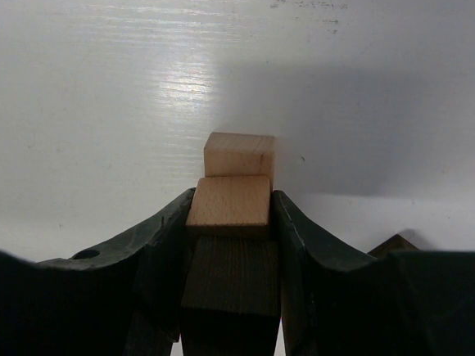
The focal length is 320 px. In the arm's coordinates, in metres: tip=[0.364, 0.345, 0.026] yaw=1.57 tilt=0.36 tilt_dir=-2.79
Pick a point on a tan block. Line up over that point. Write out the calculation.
Tan block: at (229, 203)
Where the gripper would land: (235, 197)
Error right in the image ≈ 0.002 m
Error up in the image ≈ 0.011 m
Image right, in the arm's axes = (cos(yaw), sin(yaw)) = (cos(1.57), sin(1.57)) = (0.001, 1.000)
Image up, in the arm's axes = (-sin(yaw), cos(yaw)) = (-1.000, 0.001)
Move = error right · image right + error up · image up = 0.002 · (0.001, 1.000) + 0.011 · (-1.000, 0.001) = (-0.011, 0.002) m
Goal = tip + move = (0.364, 0.345) + (-0.011, 0.002) = (0.353, 0.347) m
Length of the move = √((-0.011)² + 0.002²) = 0.011 m
Already lined up (within 0.02 m)? 0.011 < 0.02, so yes
